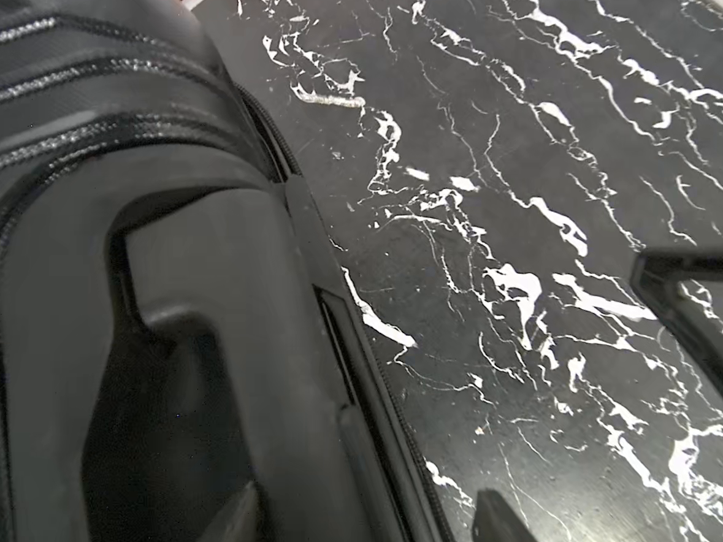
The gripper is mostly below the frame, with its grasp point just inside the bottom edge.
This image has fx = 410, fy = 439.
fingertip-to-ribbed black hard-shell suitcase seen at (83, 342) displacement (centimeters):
left 6.5 / up 3.5 / forward 1.4
